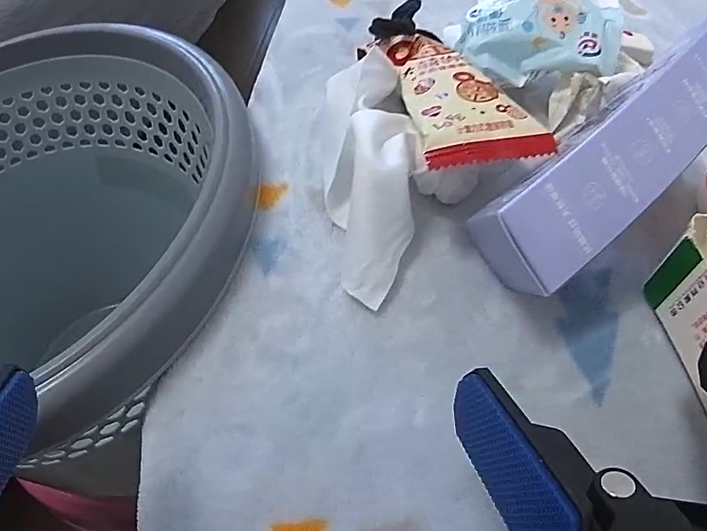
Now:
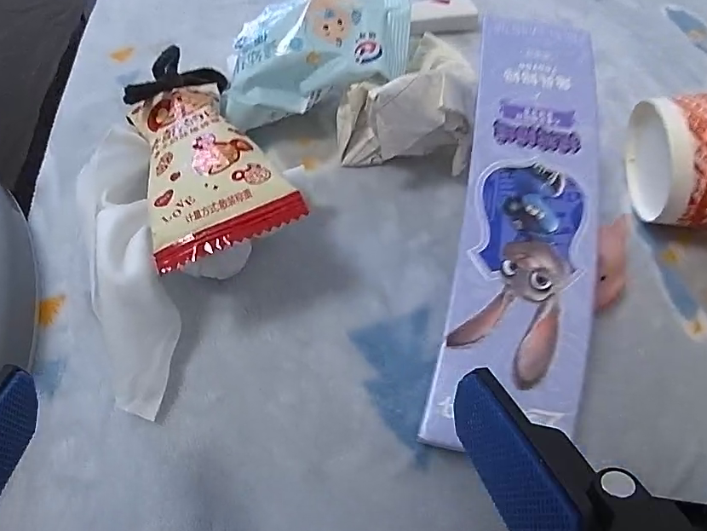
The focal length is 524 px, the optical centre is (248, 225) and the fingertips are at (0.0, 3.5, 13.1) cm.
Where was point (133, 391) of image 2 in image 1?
[363, 279]
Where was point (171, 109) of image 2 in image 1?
[418, 48]
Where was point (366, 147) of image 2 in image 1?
[575, 129]
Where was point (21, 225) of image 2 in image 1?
[247, 116]
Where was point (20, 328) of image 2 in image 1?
[244, 204]
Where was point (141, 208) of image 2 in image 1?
[398, 118]
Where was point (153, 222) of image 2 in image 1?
[421, 127]
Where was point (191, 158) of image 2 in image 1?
[455, 86]
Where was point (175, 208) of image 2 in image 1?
[445, 119]
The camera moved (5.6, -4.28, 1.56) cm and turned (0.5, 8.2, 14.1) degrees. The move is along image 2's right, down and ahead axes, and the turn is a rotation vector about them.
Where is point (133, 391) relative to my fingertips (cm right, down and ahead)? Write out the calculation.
Same point in image 1: (363, 279)
Lens distortion: small
Without the rotation = (363, 279) rotated by (-0.5, -8.2, -14.1) degrees = (297, 262)
Parallax in x = 297 - 133 = 164 px
Pixels from centre = 297 - 248 = 49 px
Depth = (focal length × move right - pixels from centre × move ahead) / parallax = (524 × 5.6 - 49 × 1.56) / 164 = (2934.4 - 76.44) / 164 = 2857.96 / 164 = 17.4 cm
Right of the camera ≈ -4.0 cm
Down from the camera ≈ 5.8 cm
Offset = (right, down, depth) - fingertips = (-4.0, 5.8, 17.4) - (0.0, 3.5, 13.1) = (-4.0, 2.3, 4.3) cm
Between the fingers? no
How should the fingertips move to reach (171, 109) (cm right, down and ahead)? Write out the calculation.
Same point in image 1: (418, 48)
Lens distortion: too large to triangulate
Depth ≈ 21.3 cm
Right of the camera = (x - centre x) × depth / focal length = (171 - 248) × 21.3 / 524 = -3.1 cm
Down from the camera = (y - centre y) × depth / focal length = (109 - 225) × 21.3 / 524 = -4.7 cm
Offset = (right, down, depth) - fingertips = (-3.1, -4.7, 21.3) - (0.0, 3.5, 13.1) = (-3.1, -8.2, 8.2) cm
Between the fingers? no
